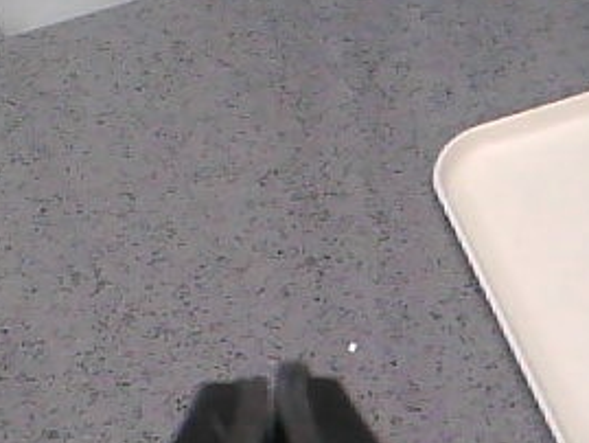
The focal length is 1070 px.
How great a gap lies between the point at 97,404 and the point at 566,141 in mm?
265

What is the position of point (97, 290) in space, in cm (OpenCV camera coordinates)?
(-10.0, 3.5, 54.1)

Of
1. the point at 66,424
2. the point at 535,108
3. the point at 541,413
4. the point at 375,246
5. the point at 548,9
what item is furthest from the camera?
the point at 548,9

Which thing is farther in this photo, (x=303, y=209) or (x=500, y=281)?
(x=303, y=209)

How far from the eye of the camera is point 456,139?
546mm

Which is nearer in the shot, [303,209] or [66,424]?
[66,424]

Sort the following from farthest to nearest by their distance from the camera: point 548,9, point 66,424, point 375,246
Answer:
point 548,9 → point 375,246 → point 66,424

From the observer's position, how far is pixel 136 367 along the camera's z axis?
508 millimetres

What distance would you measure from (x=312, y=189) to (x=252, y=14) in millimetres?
152

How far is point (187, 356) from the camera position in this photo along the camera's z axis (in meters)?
0.507

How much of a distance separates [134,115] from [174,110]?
0.077ft

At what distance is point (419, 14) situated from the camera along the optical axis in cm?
63.2

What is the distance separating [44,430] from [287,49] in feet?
0.872

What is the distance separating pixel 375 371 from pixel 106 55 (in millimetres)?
283

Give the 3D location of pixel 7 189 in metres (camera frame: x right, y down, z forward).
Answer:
(-0.160, -0.018, 0.595)

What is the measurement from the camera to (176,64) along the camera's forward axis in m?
0.638

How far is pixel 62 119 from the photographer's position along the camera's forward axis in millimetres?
624

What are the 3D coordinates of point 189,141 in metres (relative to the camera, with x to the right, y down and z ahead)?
(-0.059, -0.045, 0.597)

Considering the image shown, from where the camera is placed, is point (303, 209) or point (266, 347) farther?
point (303, 209)

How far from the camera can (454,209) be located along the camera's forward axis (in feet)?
1.730

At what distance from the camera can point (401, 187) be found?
0.550m

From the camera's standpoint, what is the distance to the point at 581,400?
460 mm

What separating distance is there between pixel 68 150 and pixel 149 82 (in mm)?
65
